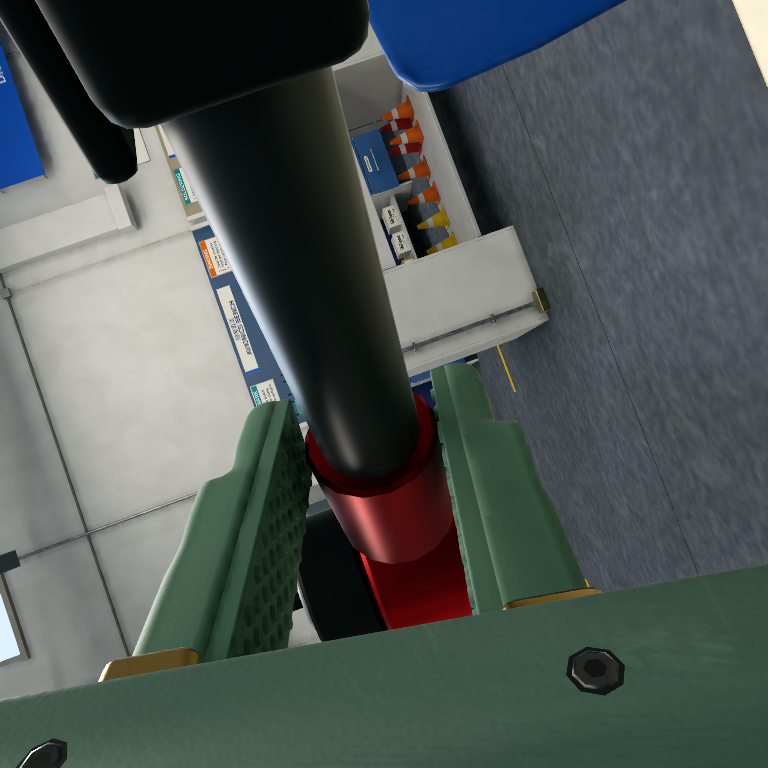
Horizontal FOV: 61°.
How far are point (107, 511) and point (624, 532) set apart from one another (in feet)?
14.160

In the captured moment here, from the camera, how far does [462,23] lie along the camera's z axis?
2.779ft

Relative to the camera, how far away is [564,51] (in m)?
2.081

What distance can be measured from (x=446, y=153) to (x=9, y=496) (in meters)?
4.742

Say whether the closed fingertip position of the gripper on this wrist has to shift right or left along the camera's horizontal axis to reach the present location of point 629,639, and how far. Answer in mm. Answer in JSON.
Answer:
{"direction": "right", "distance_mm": 25}

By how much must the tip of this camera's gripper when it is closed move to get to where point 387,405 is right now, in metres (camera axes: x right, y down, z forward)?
(0.004, -0.005, -0.041)

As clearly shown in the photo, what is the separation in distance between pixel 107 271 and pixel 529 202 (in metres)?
4.217

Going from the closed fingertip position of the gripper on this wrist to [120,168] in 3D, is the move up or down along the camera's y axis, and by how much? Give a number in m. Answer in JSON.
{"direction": "up", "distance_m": 0.032}

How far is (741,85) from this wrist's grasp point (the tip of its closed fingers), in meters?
1.596

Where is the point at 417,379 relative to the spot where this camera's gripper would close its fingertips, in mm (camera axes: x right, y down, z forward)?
(262, -43, 4879)

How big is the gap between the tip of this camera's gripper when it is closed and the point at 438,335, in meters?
2.986

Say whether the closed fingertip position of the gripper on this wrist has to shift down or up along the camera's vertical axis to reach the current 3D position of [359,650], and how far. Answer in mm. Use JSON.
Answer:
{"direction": "down", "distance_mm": 17}

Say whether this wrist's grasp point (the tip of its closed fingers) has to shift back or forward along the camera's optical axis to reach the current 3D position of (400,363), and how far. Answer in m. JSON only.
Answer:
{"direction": "back", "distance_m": 0.041}

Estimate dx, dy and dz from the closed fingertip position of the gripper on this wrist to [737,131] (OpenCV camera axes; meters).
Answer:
(0.791, -0.571, 1.302)

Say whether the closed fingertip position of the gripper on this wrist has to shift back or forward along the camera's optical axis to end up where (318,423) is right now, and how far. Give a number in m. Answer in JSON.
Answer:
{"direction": "back", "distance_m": 0.039}

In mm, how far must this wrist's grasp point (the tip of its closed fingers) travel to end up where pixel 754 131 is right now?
1585

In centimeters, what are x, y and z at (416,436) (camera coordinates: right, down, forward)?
(0.6, 1.0, 12.8)

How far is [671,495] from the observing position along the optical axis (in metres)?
2.484

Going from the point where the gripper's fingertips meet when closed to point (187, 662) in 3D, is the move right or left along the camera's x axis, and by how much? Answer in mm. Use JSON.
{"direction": "left", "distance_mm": 21}

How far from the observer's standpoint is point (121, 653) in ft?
18.161
